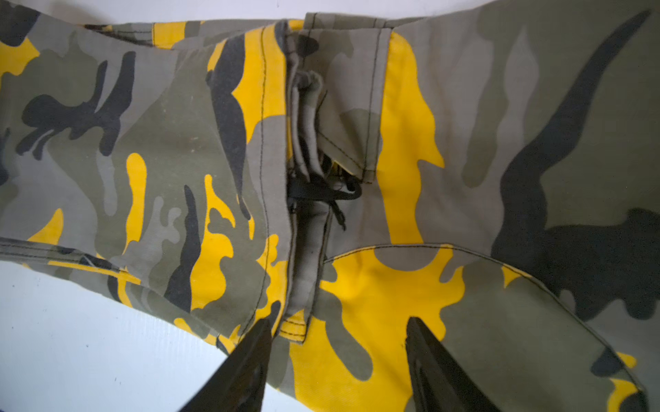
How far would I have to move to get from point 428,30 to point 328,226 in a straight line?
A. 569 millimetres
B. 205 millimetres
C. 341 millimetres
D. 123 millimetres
D
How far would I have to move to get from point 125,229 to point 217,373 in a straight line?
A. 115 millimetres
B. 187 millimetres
B
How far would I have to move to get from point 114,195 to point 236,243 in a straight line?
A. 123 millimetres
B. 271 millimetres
A
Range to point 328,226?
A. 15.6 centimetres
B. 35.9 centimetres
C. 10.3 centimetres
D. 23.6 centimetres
A
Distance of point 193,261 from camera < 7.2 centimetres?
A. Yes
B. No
B
